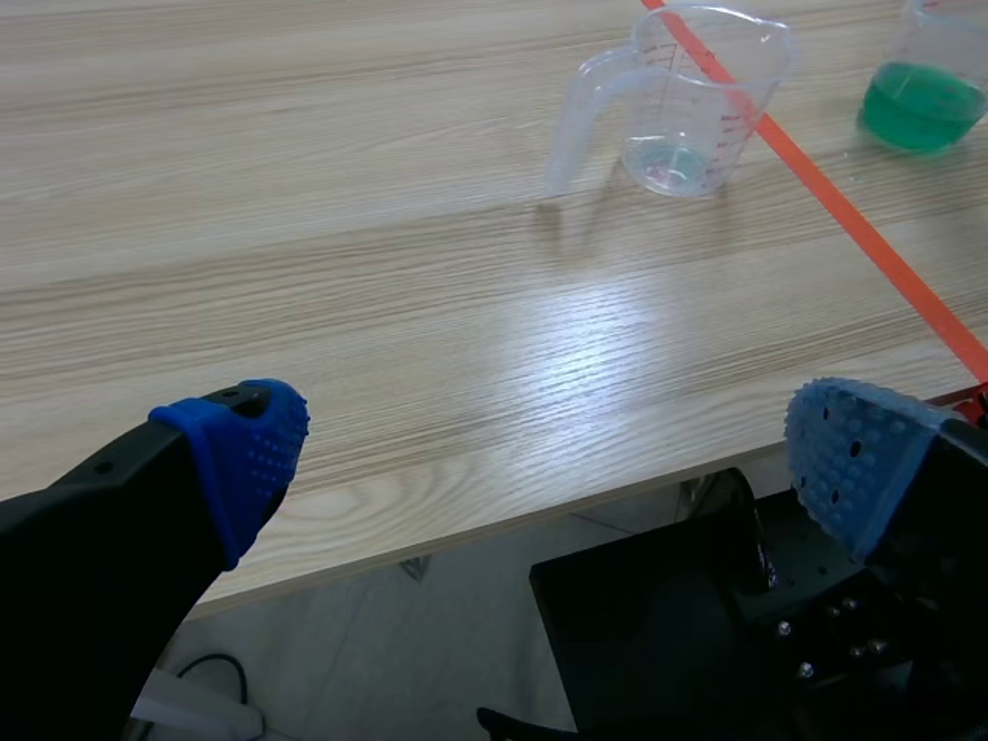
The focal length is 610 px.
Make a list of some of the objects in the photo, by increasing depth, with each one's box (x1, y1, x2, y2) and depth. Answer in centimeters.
clear plastic measuring cup: [546, 5, 792, 196], 32.1 cm
red tape strip: [667, 17, 988, 383], 35.2 cm
cup with green liquid: [858, 0, 988, 151], 40.1 cm

